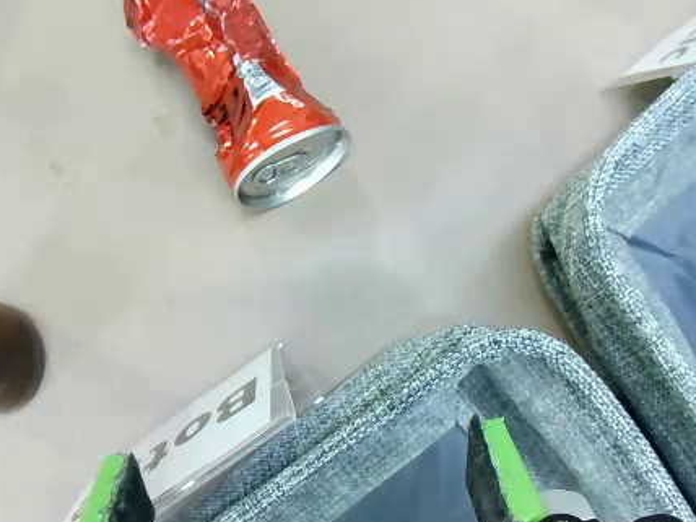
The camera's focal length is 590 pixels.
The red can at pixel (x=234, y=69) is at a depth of 22.3 cm.
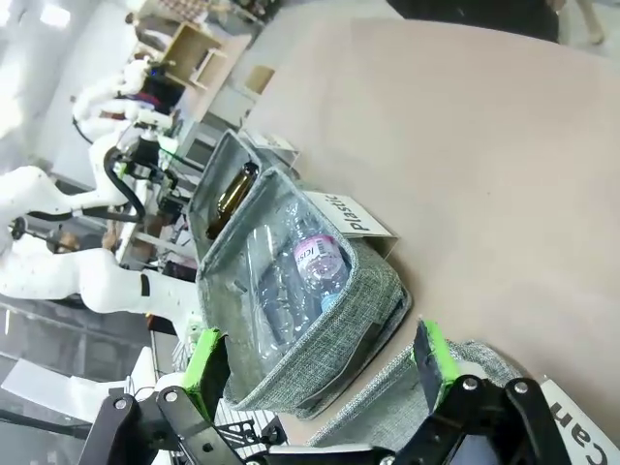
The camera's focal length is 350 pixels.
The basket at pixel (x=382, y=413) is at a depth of 30.4 cm.
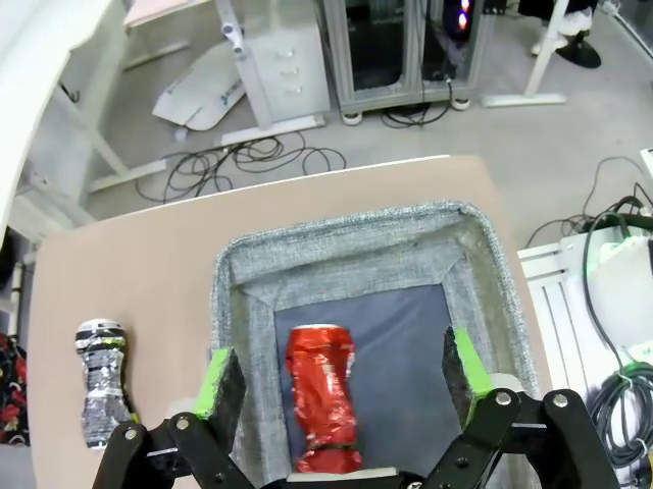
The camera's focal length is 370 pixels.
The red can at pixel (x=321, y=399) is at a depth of 26.0 cm.
